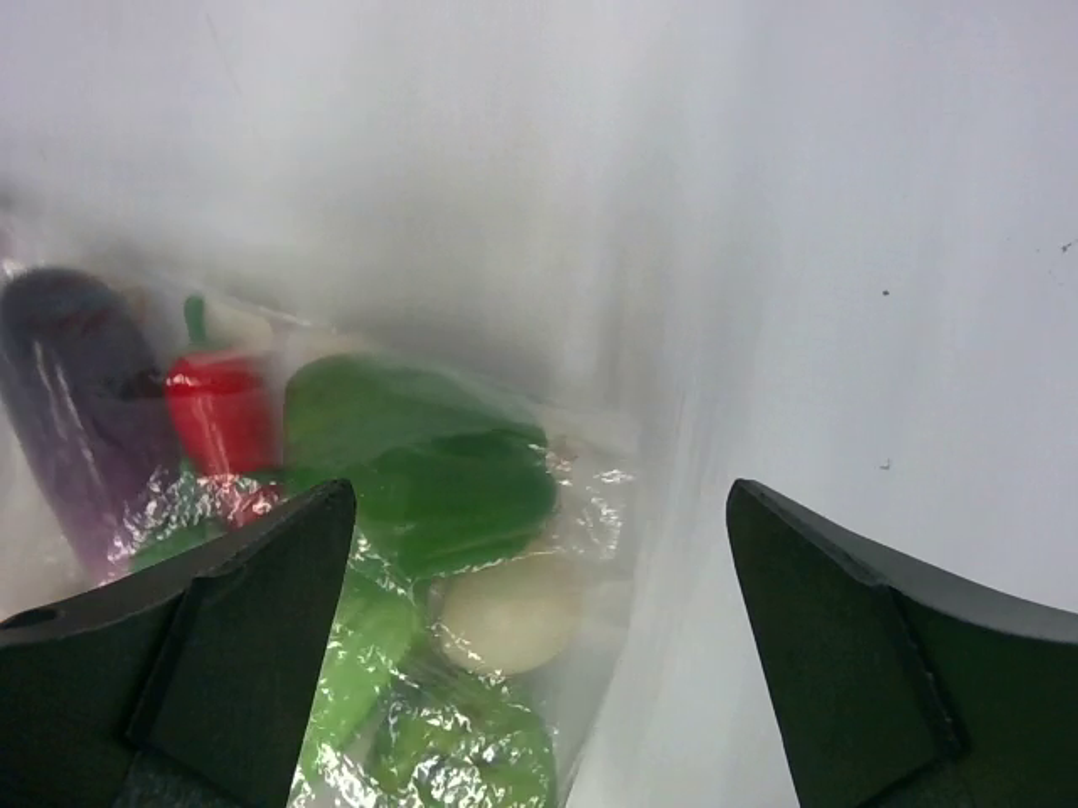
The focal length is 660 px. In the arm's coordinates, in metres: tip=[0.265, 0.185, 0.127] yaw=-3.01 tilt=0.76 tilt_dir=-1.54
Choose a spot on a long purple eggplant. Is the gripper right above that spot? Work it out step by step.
Long purple eggplant: pixel (80, 377)
Where the gripper would land: (521, 444)
Gap right in the picture ≈ -0.142 m
Gap up in the picture ≈ 0.024 m
Picture right, in the arm's axes = (cos(yaw), sin(yaw)) = (cos(-3.01), sin(-3.01)) = (-0.991, -0.131)
Picture up, in the arm's axes = (-sin(yaw), cos(yaw)) = (0.131, -0.991)
Move = gap right × picture right + gap up × picture up = -0.142 × (-0.991, -0.131) + 0.024 × (0.131, -0.991) = (0.144, -0.005) m
New position = tip + move = (0.265, 0.185) + (0.144, -0.005) = (0.409, 0.180) m
Distance to move = √(0.144² + (-0.005)²) = 0.144 m
Lined up (within 0.02 m)? 0.144 ≥ 0.02, so no
